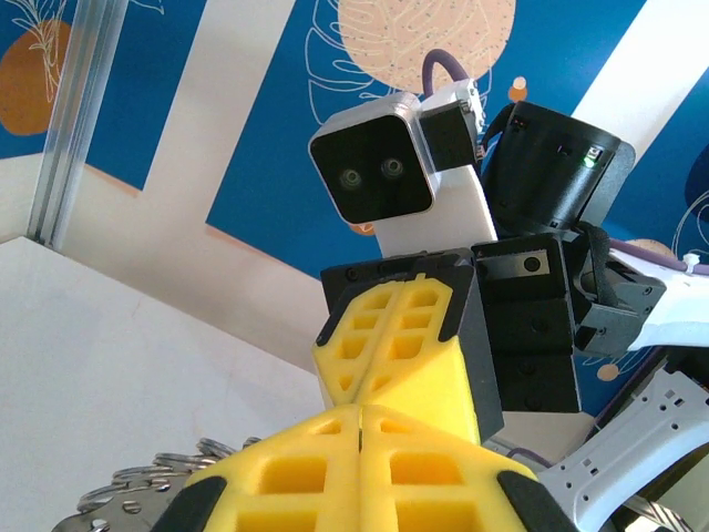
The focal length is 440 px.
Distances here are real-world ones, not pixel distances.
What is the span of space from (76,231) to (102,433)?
0.41m

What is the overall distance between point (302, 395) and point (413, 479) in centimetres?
61.6

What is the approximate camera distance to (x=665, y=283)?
299mm

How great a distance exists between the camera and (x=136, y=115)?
0.66m

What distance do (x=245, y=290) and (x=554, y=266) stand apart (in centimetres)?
63.9

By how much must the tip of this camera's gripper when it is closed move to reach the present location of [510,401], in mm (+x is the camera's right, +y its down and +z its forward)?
(61, 20, 81)

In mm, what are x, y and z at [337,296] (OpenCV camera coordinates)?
(-8, 14, 197)

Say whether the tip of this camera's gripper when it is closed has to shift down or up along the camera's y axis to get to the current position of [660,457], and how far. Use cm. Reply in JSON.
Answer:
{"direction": "down", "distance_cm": 14.7}

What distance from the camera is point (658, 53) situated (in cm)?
58.6

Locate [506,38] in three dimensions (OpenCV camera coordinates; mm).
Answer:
(208, -311, 592)

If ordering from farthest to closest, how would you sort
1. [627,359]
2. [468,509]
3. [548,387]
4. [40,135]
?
[627,359]
[40,135]
[548,387]
[468,509]

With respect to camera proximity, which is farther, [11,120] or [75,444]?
[11,120]

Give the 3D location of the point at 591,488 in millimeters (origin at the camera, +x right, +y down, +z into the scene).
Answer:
(236, 223, 432)

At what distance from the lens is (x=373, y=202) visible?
18.0 cm

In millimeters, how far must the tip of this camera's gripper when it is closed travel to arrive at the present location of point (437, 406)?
31

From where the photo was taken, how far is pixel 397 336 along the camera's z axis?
0.436 ft

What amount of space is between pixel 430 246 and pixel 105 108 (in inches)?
26.20

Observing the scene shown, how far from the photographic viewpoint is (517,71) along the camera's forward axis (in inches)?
23.81

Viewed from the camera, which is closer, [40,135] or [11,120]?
[11,120]

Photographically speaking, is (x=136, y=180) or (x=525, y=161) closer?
(x=525, y=161)

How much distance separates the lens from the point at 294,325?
2.504 ft

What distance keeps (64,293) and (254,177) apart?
1.030 feet

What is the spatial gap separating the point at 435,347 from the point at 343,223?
22.94 inches

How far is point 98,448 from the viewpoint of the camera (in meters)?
0.44

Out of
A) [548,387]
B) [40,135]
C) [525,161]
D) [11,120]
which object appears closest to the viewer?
[548,387]

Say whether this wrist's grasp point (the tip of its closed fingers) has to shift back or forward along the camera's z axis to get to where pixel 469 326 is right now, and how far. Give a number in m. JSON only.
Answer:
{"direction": "forward", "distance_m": 0.039}

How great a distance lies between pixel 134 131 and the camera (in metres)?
0.67
